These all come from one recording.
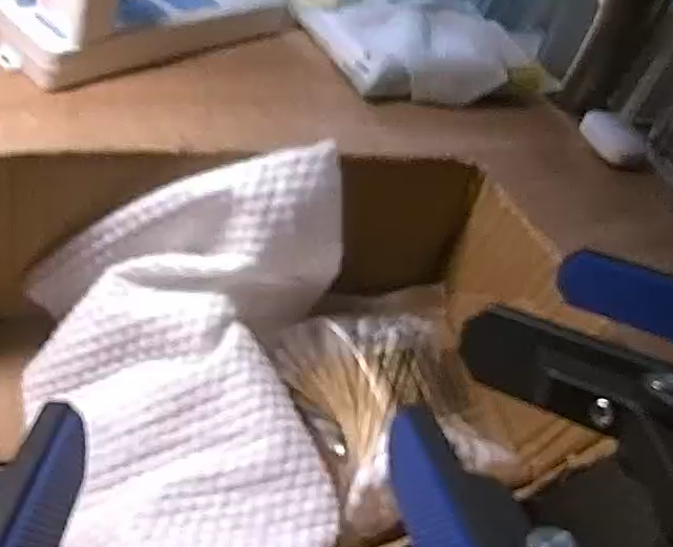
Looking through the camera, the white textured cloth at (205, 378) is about 7 inches away.
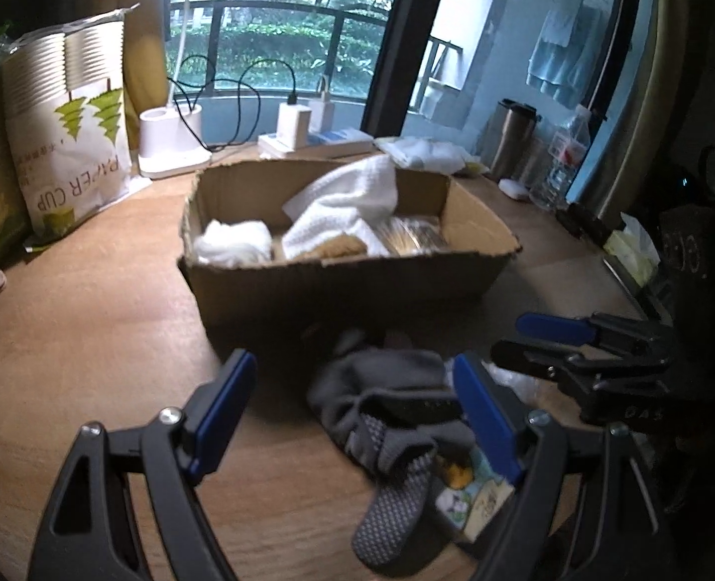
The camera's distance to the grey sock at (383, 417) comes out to 6 inches.
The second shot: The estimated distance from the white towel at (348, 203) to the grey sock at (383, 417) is 7 inches.
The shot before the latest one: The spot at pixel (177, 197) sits 7 inches from the camera.
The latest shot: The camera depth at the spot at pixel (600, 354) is 10 inches.
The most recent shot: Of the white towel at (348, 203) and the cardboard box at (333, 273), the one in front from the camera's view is the cardboard box.
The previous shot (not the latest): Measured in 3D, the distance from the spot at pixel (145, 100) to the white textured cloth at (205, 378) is 8 inches.
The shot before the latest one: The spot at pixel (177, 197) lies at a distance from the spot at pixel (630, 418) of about 5 inches.
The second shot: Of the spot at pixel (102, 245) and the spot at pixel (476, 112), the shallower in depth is the spot at pixel (102, 245).
